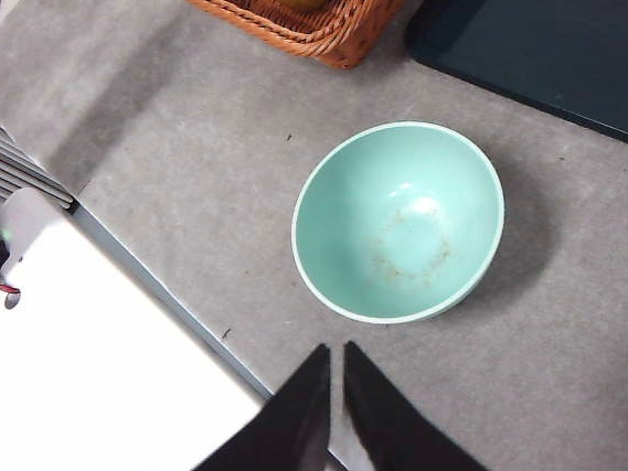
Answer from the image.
(1) which of the spot at pixel (283, 438) and the empty teal bowl located at (400, 223) does the camera see from farther away
Solution: the empty teal bowl located at (400, 223)
(2) i need the depth for the spot at pixel (88, 161)
(in inches)
Solution: 19.1 inches
(3) What's the length of the vector from the empty teal bowl located at (400, 223) to the spot at pixel (105, 114) (inches)?
Solution: 13.1 inches
(4) In the actual world, the spot at pixel (392, 424) is how far from the spot at pixel (283, 438) (inches)?
Solution: 0.7 inches
(5) Does the gap between the lens and the spot at pixel (392, 424) exceed 2 inches?
Solution: yes
(6) The spot at pixel (88, 161) to the spot at pixel (464, 94), how far (inches)?
Solution: 13.7 inches
(7) Pick the nearer of the spot at pixel (529, 189) and the spot at pixel (105, 114).
Solution: the spot at pixel (529, 189)
